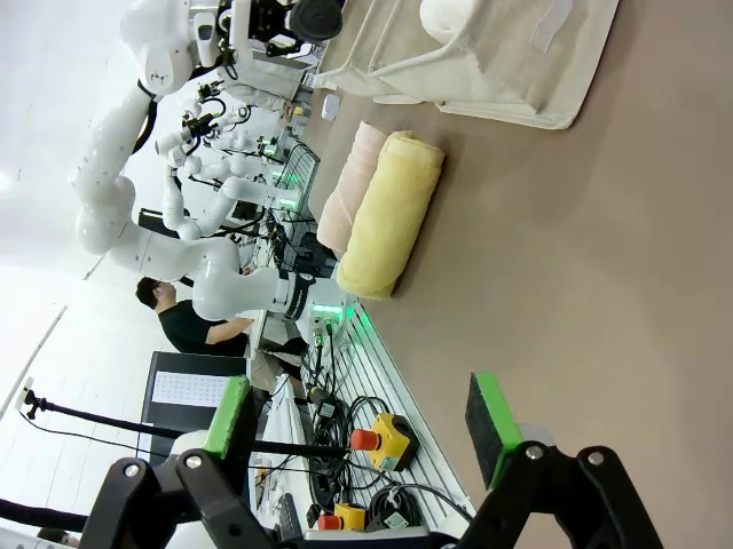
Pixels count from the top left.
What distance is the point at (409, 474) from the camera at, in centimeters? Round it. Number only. 67
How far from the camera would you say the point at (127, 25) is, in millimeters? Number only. 512
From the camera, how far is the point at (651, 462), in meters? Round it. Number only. 0.19
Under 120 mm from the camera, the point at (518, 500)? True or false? true
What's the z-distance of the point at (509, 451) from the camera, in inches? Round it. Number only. 4
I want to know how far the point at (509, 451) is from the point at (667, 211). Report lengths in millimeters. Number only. 220
